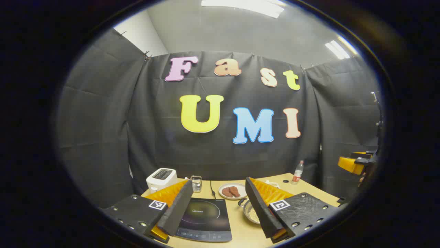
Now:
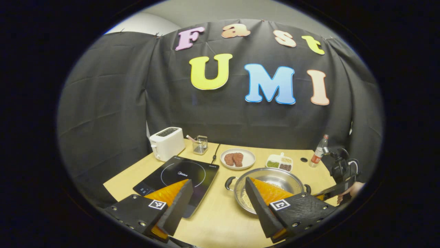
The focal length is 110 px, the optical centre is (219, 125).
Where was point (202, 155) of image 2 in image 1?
[200, 192]
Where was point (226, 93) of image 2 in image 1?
[215, 134]
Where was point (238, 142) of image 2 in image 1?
[227, 177]
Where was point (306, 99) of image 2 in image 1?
[282, 134]
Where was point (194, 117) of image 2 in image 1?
[183, 157]
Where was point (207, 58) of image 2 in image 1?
[198, 97]
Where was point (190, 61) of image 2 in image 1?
[181, 98]
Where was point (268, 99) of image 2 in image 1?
[252, 140]
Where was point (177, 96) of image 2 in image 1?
[165, 135]
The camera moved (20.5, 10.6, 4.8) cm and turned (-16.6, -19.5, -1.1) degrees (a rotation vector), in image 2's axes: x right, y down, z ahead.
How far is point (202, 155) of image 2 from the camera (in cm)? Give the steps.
Match in image 1: (200, 192)
Lens distortion: too large to triangulate
Estimated depth ≈ 69.3 cm
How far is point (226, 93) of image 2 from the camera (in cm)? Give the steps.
Match in image 1: (215, 134)
Lens distortion: too large to triangulate
Estimated depth ≈ 74.1 cm
